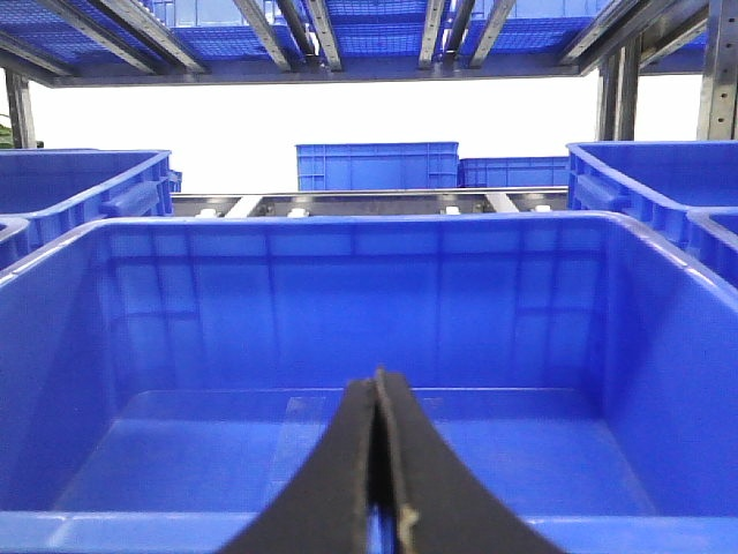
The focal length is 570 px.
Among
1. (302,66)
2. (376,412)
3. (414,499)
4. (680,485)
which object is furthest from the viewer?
(302,66)

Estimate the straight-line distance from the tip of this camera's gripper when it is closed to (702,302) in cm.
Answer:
27.7

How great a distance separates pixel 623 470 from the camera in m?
0.410

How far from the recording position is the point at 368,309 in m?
0.478

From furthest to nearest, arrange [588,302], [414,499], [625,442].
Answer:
[588,302] → [625,442] → [414,499]

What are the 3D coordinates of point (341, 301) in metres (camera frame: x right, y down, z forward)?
(-0.020, 0.032, 0.475)

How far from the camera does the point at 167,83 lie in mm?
2107

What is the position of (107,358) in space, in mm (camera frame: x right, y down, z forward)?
(-209, 77, 465)

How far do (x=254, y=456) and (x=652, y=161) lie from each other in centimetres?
63.4

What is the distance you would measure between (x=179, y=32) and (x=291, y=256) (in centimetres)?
160.7

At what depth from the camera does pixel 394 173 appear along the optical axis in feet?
4.995

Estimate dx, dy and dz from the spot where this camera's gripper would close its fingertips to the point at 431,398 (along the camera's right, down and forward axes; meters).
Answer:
(0.055, 0.085, 0.377)

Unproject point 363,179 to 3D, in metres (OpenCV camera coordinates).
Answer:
(-0.004, -0.227, 1.529)

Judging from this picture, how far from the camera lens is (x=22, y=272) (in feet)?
1.198

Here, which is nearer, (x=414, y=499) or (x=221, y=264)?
(x=414, y=499)

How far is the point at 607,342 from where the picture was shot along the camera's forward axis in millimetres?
455

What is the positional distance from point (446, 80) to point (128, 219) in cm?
181.9

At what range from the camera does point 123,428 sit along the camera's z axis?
1.520ft

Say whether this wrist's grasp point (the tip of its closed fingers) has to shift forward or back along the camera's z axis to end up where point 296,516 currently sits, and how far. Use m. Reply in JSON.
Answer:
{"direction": "back", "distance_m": 0.048}

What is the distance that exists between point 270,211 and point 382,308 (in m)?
0.711

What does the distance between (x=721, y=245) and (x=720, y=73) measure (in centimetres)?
108.8

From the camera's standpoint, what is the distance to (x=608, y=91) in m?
1.949

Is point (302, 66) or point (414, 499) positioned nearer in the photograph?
point (414, 499)

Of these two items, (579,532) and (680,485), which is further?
(680,485)

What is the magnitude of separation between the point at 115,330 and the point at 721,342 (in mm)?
431

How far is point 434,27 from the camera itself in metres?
1.666

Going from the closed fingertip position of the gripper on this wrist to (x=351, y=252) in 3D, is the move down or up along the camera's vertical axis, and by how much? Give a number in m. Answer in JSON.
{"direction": "up", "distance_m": 0.041}
